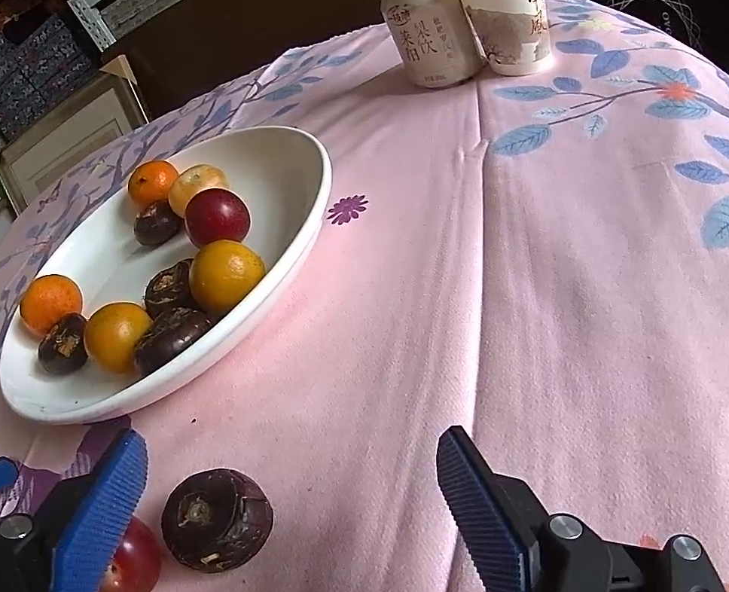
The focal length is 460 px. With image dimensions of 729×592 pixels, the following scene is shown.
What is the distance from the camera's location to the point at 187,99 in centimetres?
113.8

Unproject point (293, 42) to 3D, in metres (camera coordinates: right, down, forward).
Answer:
(-0.158, -0.639, 1.035)

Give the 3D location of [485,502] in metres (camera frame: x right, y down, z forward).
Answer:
(0.026, 0.042, 0.086)

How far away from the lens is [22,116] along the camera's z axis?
119.1cm

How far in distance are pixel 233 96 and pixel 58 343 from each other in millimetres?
377

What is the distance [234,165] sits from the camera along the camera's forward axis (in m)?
0.334

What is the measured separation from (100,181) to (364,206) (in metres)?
0.425

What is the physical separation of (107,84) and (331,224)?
116.8 cm

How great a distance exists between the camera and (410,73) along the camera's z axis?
353 millimetres

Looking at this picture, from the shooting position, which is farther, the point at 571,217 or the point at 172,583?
the point at 571,217

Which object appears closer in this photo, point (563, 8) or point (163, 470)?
point (163, 470)

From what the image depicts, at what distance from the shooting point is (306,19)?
993mm

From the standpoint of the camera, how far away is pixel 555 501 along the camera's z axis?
0.124m

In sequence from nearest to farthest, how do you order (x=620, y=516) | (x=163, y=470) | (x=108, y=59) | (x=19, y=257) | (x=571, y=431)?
1. (x=620, y=516)
2. (x=571, y=431)
3. (x=163, y=470)
4. (x=19, y=257)
5. (x=108, y=59)

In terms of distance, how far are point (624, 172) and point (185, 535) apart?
0.249 meters

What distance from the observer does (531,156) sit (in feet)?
0.784

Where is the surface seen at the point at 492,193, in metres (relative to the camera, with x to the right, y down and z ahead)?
(0.067, -0.053, 0.232)

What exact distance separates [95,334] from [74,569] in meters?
0.170

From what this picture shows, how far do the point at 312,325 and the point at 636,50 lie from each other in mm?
309

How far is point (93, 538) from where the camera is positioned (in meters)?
0.071

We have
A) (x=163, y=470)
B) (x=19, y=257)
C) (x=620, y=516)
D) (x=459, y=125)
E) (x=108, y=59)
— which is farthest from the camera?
(x=108, y=59)

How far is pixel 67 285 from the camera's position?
0.266 metres

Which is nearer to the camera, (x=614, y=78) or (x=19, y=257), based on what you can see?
(x=614, y=78)
